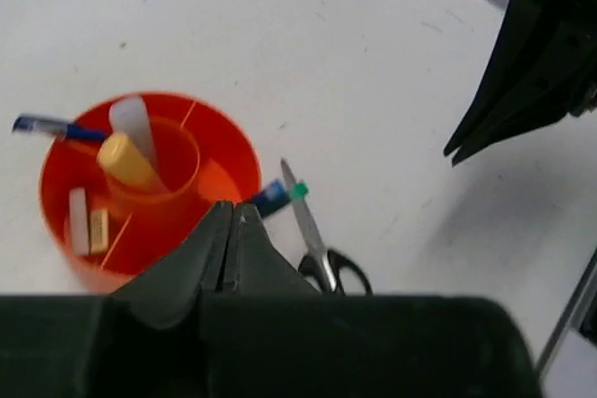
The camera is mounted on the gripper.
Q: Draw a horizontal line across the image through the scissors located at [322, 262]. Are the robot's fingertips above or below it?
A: above
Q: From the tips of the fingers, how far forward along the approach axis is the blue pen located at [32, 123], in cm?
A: around 13.7 cm
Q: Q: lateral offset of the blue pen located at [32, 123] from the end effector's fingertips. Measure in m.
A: 0.136 m to the left
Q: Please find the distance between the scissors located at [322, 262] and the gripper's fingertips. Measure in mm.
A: around 287 mm
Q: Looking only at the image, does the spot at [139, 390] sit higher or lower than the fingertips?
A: lower
